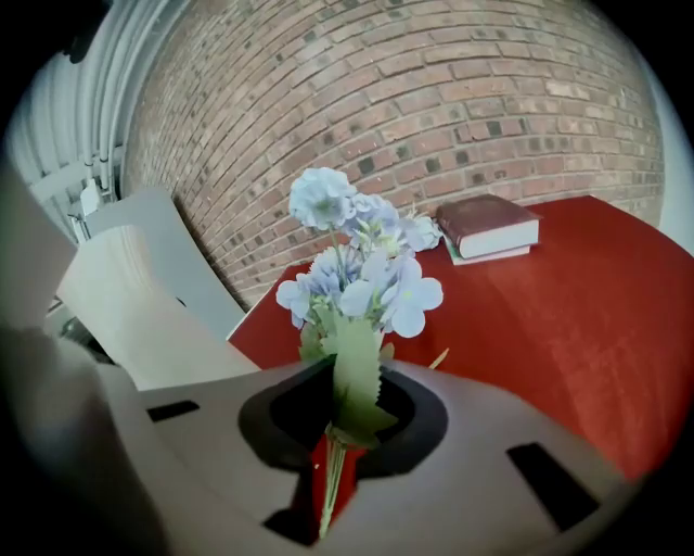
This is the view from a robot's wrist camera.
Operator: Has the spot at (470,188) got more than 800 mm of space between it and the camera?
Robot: No.
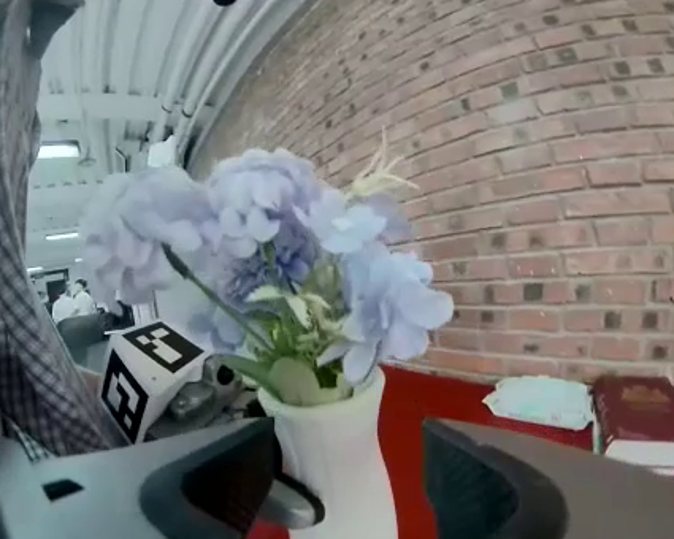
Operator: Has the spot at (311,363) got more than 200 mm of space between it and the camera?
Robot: No.
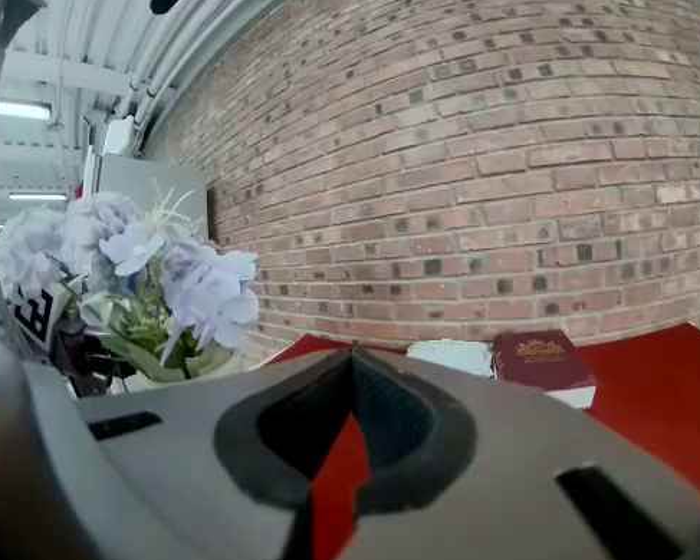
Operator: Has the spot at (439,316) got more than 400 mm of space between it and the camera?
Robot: Yes.
